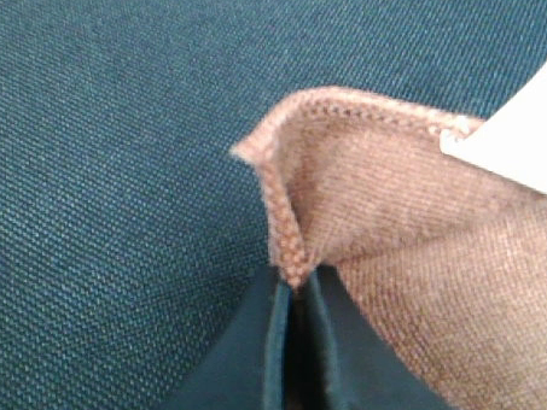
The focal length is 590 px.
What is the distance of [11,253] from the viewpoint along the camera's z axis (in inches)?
7.16

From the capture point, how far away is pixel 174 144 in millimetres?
195

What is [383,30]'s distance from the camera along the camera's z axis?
20.8cm

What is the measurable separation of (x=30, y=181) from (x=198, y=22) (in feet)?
0.268

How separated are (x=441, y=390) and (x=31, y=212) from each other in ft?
0.420

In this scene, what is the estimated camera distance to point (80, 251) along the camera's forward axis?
0.593ft

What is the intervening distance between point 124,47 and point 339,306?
151 millimetres

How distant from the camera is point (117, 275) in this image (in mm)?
177

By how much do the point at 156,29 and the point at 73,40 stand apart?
3.1cm

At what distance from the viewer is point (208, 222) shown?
183 mm

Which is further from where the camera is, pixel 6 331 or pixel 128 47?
pixel 128 47

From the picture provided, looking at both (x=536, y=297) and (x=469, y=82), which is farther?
(x=469, y=82)

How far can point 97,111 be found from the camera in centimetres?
20.2

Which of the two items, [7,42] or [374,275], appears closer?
[374,275]

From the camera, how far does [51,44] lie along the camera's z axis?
218mm

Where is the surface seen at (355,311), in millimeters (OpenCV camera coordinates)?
(13, 17, 98)

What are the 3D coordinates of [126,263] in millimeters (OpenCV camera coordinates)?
(-43, 17, 178)

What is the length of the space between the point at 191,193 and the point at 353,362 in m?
0.112

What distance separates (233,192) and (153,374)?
57mm

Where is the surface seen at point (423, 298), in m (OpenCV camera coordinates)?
(0.038, 0.024, 0.154)

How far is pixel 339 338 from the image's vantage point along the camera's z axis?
90 mm
